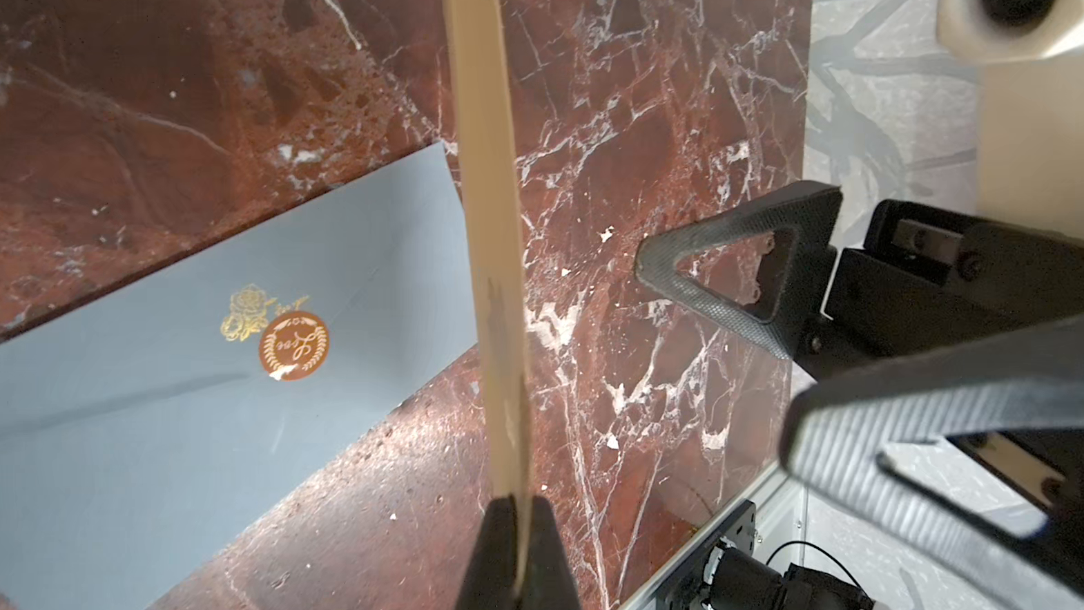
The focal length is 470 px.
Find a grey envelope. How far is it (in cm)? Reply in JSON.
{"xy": [92, 454], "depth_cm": 16.9}
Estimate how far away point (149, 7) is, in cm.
17.0
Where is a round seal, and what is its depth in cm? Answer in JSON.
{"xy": [295, 339], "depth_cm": 21.1}
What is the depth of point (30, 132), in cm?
15.3
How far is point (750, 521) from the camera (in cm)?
56.1
